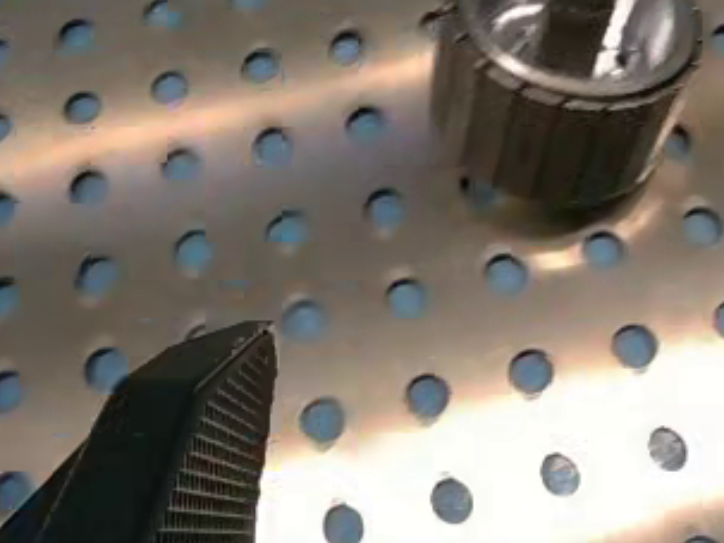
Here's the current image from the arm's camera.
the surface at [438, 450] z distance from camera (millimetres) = 140
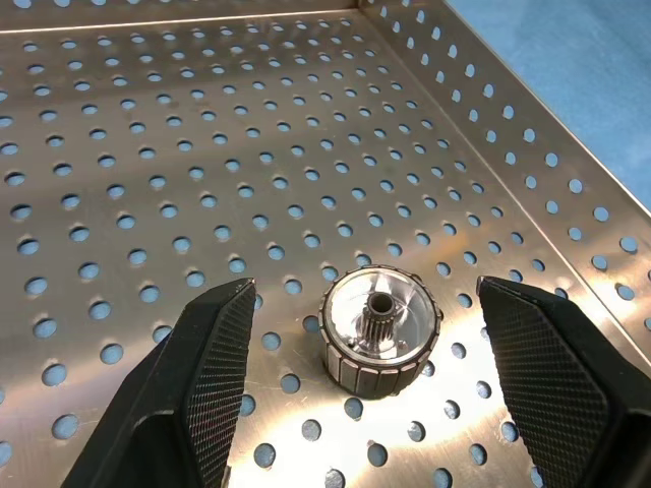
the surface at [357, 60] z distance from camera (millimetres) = 266
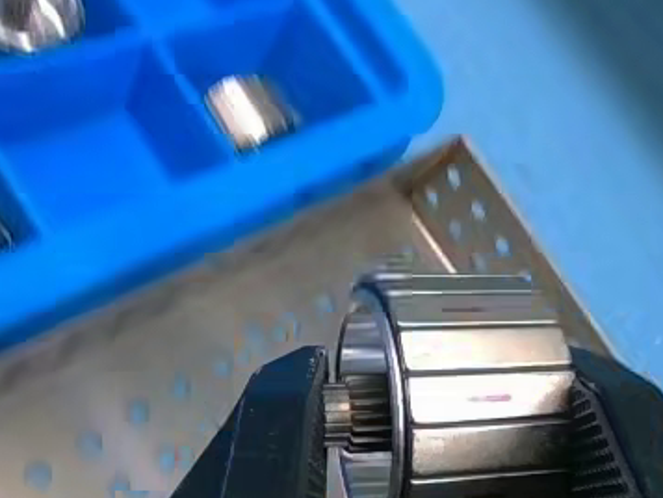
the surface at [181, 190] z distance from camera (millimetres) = 197
